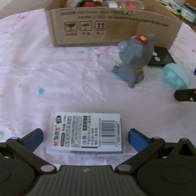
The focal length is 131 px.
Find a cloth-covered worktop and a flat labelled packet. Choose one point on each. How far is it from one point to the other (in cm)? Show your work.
Cloth-covered worktop: at (17, 79), depth ≈ 18.8 cm
Flat labelled packet: at (85, 133), depth ≈ 14.2 cm
Offset in the image plane ≈ 13.1 cm
Depth offset = 18.8 − 14.2 = 4.6 cm
Distance = √(offset in the image plane² + depth offset²) = √(13.1² + 4.6²) = 13.9 cm
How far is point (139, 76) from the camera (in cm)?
17.6
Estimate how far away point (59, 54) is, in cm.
21.6
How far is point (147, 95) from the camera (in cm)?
17.8
